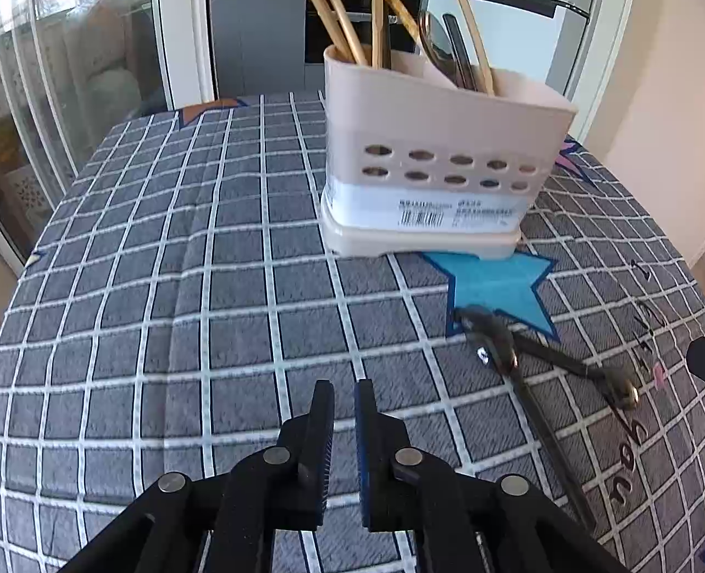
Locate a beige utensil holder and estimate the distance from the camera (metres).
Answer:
(429, 174), 0.188 metres

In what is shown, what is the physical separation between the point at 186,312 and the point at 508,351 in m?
0.201

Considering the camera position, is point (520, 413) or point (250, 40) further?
point (250, 40)

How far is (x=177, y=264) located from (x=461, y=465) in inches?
8.78

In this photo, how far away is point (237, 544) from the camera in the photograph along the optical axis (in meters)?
0.046

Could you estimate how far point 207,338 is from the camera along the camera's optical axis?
18.5 centimetres

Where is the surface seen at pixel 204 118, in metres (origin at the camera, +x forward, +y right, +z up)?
(0.387, -0.198, 0.230)

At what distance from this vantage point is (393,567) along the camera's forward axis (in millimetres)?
115

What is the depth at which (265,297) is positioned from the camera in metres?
0.207

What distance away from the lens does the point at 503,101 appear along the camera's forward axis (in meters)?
0.146

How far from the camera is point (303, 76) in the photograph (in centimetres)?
158.6

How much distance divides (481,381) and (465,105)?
151 mm

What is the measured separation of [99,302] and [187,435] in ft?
0.418

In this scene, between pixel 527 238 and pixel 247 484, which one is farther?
pixel 527 238

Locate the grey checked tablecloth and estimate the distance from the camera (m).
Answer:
(177, 284), 0.209 m

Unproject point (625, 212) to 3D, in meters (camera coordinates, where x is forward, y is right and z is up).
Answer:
(0.330, 0.357, 0.102)

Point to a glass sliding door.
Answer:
(13, 93)

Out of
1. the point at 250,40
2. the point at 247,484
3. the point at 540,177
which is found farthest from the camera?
the point at 250,40

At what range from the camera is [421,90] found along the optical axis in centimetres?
14.4

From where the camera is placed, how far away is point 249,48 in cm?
140.2
